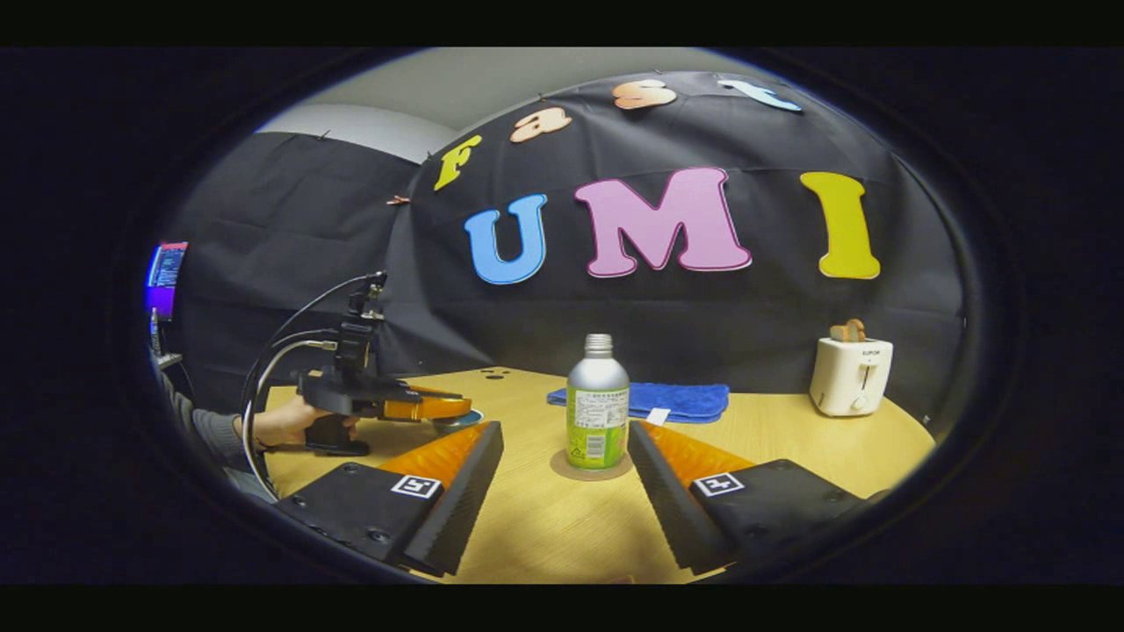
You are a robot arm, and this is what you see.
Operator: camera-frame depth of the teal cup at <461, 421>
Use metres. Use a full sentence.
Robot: The camera is separated from the teal cup at <461, 421> by 0.317 m.
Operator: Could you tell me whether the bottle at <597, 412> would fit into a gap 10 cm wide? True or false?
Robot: True
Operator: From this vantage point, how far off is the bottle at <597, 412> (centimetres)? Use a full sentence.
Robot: The distance between the lens and the bottle at <597, 412> is 24.0 cm.
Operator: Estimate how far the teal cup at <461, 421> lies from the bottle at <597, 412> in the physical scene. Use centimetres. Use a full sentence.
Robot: The real-world distance between the bottle at <597, 412> and the teal cup at <461, 421> is approximately 19.0 cm.
